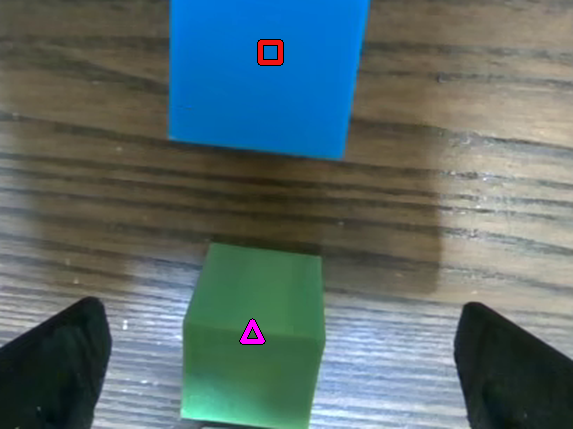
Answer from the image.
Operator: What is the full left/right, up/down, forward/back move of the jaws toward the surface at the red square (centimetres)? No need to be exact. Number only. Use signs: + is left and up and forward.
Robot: (0, 6, -1)
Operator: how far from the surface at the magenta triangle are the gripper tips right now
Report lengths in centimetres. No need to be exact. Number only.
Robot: 2
